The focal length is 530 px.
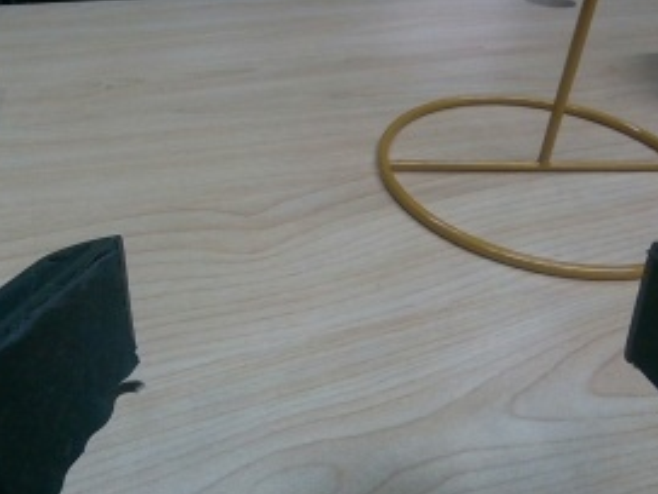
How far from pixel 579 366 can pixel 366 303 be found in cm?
7.1

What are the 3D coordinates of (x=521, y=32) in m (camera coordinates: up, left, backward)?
(0.177, -0.159, -0.430)

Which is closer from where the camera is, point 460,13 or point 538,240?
point 538,240

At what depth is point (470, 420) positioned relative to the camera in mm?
151

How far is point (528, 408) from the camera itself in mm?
154

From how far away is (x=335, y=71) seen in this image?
1.164 feet

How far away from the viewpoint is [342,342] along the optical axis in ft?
0.563

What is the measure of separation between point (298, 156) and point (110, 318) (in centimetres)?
19.1

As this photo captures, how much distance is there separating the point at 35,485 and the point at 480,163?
0.759 ft

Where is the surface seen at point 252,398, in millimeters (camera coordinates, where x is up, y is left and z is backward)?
(-44, 22, -155)

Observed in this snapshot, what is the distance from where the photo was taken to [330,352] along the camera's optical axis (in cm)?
16.9

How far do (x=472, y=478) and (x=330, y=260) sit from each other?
3.70 inches

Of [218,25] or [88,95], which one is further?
[218,25]

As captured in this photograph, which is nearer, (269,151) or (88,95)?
(269,151)

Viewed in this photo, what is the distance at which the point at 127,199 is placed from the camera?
23.1 centimetres

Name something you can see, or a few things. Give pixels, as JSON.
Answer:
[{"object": "round base ring", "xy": [545, 180]}]

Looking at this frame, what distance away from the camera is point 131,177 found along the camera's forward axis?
0.805ft

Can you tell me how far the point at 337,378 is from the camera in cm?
16.1
